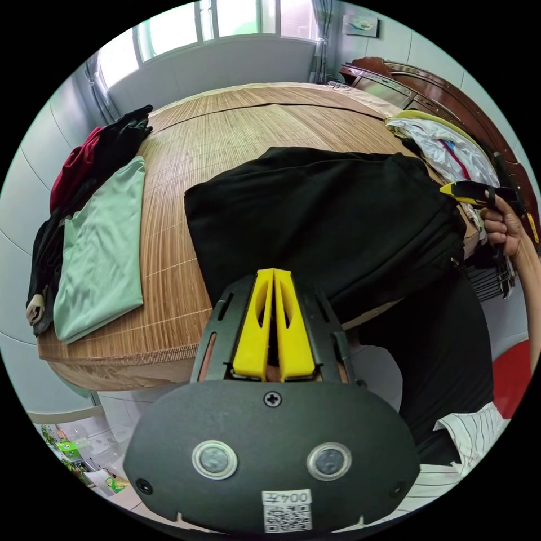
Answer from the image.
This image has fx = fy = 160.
Query: Quick one: depth of the spot at pixel (340, 270)?
Result: 7.2 inches
Query: Which is closest to the camera between the spot at pixel (242, 203) and the spot at pixel (202, 365)?
Result: the spot at pixel (202, 365)
Query: the spot at pixel (293, 145) further than 8.1 inches from cam
Yes or no?
Result: yes
Query: What's the range from the camera to the spot at pixel (309, 188)?
Result: 8.6 inches
Query: How much is the distance from the spot at pixel (309, 188) to the spot at pixel (135, 283)?
Result: 12.3 inches
Query: How far does the spot at pixel (159, 371) lie from the point of view of this shot?
Result: 6.9 inches
Query: Depth of the spot at pixel (135, 283) from the viewer?
Result: 7.9 inches
Query: Could you tell me how far apart the spot at pixel (340, 270) and the spot at pixel (159, 371) really are?
Result: 11.4 inches
